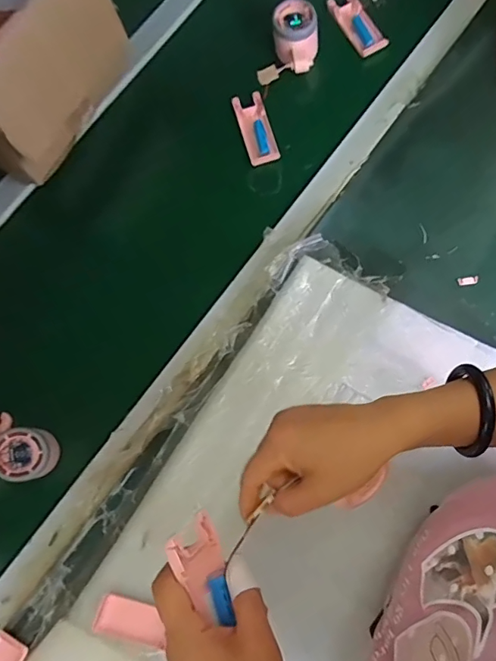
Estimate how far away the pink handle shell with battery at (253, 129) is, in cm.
62.6
